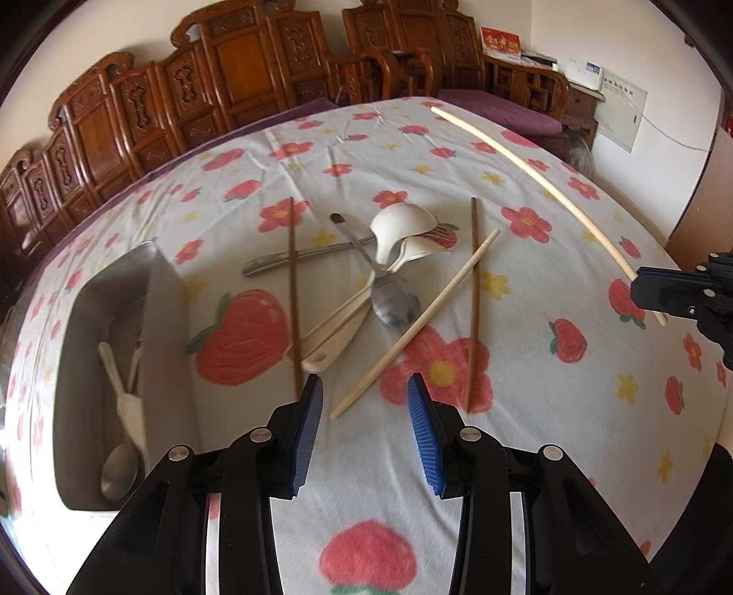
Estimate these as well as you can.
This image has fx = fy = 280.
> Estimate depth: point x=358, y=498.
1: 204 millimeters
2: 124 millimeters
2
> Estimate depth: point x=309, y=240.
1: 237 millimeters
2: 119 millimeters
1
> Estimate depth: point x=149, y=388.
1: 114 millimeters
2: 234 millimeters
1
